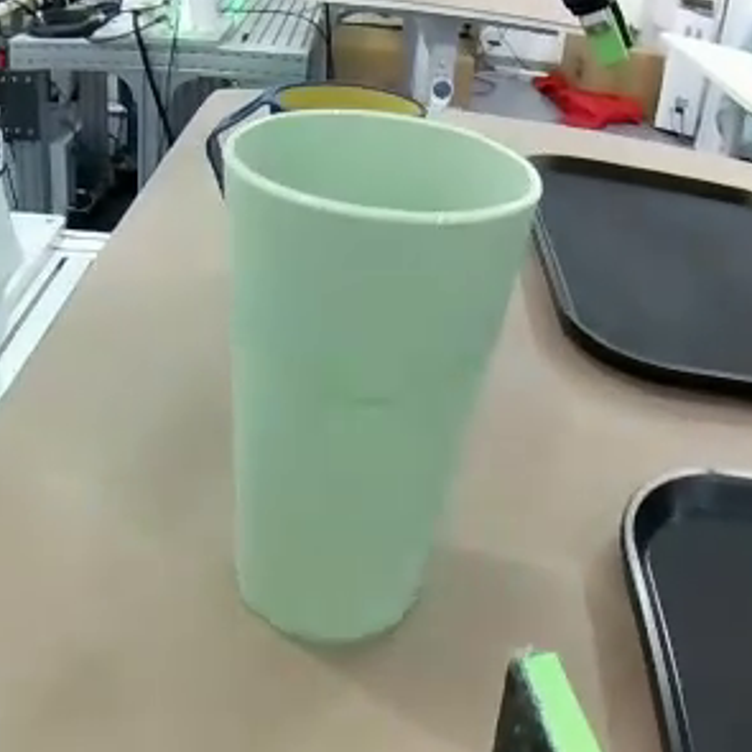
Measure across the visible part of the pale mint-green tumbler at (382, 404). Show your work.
Actual size ≈ 17.3 cm
Opposite edges: (382, 115), (382, 630)
Size in pixels = 630 − 115 = 515 px
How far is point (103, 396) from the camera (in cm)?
42.8
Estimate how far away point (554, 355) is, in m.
0.480
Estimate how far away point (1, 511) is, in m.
0.360
